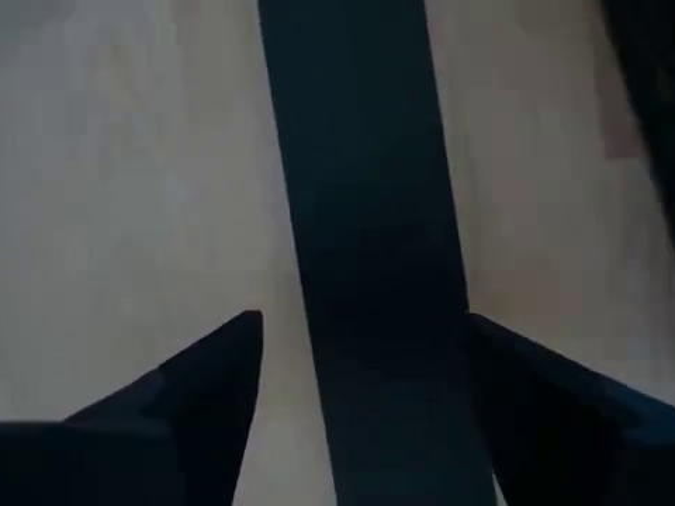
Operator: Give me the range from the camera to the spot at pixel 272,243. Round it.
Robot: 15 centimetres
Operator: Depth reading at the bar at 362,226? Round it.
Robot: 15 centimetres
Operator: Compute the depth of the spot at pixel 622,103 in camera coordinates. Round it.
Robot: 14 centimetres
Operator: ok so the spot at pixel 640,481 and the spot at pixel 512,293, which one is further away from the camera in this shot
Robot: The spot at pixel 512,293
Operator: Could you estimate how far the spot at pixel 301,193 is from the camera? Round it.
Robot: 15 centimetres
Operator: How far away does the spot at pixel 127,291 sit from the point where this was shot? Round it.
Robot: 16 centimetres
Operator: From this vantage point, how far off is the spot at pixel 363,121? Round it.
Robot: 15 centimetres
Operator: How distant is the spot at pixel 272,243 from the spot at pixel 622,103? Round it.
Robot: 12 centimetres
